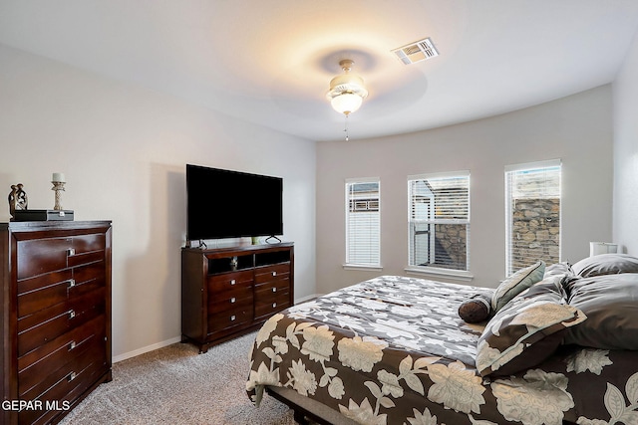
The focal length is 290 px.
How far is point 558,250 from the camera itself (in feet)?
10.7

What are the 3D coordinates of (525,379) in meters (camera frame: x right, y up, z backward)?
(0.87, -0.70, -1.22)

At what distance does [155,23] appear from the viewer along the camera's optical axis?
195 cm

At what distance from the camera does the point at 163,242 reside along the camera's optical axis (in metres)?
3.18

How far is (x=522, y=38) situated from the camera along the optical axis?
6.81ft

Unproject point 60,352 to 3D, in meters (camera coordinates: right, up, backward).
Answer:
(-1.72, -0.93, -1.94)

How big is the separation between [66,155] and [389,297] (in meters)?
3.04

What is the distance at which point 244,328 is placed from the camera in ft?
11.1

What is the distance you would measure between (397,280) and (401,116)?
6.73 feet

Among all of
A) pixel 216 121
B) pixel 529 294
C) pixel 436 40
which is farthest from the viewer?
pixel 216 121

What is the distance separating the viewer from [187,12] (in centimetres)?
184

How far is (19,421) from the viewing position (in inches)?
63.7

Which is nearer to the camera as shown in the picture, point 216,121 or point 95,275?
point 95,275

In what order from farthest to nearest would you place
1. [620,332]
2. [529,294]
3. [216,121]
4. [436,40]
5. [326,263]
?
[326,263] → [216,121] → [436,40] → [529,294] → [620,332]

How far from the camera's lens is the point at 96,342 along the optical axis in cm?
229

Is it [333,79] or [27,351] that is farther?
[333,79]

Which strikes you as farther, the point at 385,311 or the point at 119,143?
the point at 119,143

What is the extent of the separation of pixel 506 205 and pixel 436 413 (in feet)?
10.3

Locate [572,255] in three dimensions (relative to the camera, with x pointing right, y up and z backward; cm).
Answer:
(272, -46, -312)

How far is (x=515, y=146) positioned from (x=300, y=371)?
352 cm

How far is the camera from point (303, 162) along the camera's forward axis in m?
4.89

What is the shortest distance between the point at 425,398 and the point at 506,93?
3.04 m

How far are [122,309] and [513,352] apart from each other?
3.21 m
